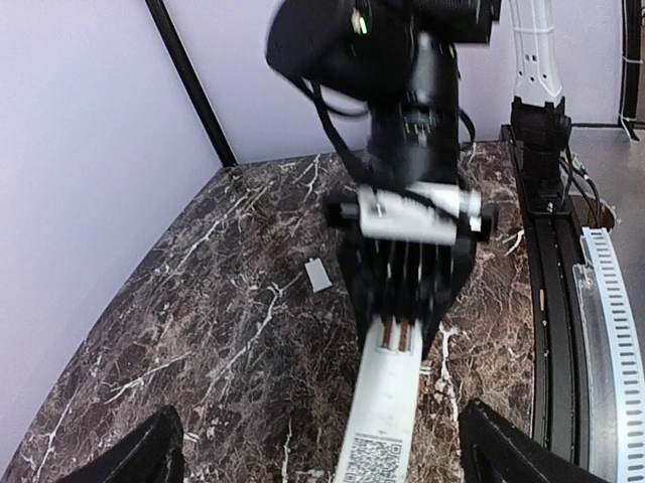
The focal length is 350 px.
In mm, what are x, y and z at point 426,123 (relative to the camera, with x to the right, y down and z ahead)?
(64, -68, 181)

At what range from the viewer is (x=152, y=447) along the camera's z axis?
0.07 m

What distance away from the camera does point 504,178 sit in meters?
0.51

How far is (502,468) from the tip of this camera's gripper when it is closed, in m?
0.05

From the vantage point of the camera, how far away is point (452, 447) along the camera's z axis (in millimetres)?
259

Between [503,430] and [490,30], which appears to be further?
[490,30]

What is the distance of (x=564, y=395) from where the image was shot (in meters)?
0.25

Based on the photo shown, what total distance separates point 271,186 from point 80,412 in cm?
56.9

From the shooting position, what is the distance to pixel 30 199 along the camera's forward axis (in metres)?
0.48

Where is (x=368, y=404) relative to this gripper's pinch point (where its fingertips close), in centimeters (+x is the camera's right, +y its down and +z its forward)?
(2.8, 3.7, 8.7)

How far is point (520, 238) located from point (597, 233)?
0.12 meters

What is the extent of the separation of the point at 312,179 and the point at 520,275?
44.4cm

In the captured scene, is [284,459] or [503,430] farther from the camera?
[284,459]

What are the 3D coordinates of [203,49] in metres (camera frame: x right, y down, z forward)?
(-0.283, -0.492, 0.755)

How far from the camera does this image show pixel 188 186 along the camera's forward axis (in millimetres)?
848

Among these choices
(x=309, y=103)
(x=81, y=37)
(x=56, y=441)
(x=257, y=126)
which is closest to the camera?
(x=56, y=441)

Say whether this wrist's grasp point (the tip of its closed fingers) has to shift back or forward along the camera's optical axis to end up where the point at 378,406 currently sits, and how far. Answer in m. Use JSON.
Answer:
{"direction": "forward", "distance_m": 0.086}

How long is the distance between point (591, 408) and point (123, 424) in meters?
0.55

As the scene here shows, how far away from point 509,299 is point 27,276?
748 mm

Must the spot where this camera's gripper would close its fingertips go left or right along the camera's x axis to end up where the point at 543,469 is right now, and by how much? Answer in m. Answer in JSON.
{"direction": "right", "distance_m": 0.046}

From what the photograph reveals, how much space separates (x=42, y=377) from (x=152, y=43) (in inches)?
31.15

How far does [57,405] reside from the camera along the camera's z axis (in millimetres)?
430

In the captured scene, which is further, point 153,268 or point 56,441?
point 153,268

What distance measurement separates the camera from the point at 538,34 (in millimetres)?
306

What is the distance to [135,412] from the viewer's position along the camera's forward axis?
389mm

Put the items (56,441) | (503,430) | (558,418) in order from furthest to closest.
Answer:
(56,441), (558,418), (503,430)

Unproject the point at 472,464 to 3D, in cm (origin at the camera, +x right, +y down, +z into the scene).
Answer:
(4.6, 6.4, 7.9)
